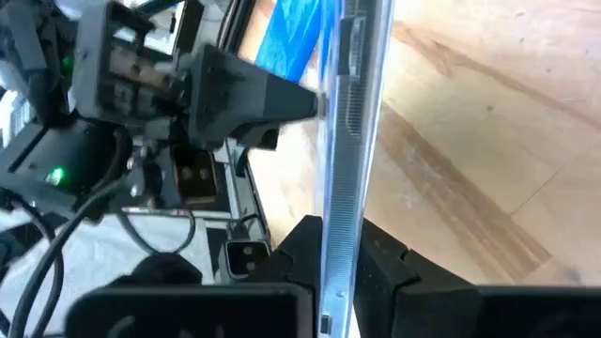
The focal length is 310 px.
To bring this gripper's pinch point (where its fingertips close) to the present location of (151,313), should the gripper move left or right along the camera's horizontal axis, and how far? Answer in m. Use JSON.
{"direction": "left", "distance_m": 0.029}

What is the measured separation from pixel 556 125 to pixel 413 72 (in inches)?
3.64

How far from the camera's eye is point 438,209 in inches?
6.63

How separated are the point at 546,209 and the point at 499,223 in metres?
0.02

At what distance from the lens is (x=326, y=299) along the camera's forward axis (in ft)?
0.24

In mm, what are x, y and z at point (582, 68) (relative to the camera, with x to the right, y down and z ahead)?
(113, -41, 123)

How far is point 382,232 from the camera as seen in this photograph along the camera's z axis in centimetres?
8.7

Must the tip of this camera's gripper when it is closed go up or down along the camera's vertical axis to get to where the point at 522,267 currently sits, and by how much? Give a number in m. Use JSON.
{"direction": "down", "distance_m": 0.023}

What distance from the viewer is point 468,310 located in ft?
0.13

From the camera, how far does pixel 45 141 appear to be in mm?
203

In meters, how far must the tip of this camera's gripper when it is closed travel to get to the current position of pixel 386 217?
0.10

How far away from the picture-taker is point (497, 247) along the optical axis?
139mm

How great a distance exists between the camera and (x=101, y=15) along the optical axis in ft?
0.49

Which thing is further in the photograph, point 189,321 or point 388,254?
point 388,254

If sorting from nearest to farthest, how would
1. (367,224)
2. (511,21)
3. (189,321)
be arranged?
(189,321) < (367,224) < (511,21)

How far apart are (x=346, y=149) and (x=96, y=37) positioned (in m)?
0.15

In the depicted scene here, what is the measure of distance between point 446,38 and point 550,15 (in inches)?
2.10

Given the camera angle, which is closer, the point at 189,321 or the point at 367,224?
the point at 189,321

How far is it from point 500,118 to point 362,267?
116mm

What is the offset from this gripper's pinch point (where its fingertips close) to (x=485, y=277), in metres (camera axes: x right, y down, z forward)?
(0.074, 0.031, 0.032)

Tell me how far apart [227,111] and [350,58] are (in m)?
0.14

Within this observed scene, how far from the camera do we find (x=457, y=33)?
0.578 feet

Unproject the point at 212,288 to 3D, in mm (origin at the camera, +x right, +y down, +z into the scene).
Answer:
(-11, 14, 37)

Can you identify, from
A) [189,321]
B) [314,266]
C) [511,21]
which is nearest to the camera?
[189,321]

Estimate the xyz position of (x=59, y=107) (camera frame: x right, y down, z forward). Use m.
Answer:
(-0.166, -0.043, 0.207)

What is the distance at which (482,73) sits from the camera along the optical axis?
0.522 feet
